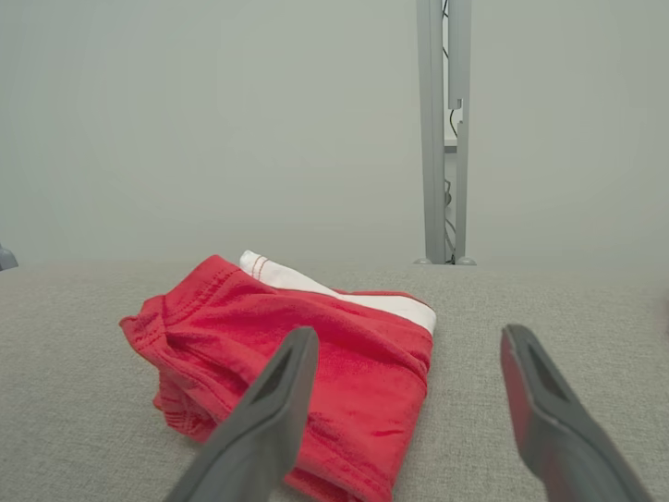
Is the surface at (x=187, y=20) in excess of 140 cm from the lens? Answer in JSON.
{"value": false}

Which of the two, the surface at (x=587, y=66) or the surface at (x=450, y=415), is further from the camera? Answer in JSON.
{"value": "surface at (x=587, y=66)"}

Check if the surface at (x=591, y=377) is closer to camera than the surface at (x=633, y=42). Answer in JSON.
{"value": true}

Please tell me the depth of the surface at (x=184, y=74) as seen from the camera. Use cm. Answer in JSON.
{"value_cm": 81.8}

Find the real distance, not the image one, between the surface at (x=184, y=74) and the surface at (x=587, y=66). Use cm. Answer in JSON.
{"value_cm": 62.5}

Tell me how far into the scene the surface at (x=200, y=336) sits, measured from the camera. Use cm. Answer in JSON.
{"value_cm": 23.3}

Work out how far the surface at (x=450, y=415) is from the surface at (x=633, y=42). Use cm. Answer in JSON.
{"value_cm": 60.9}

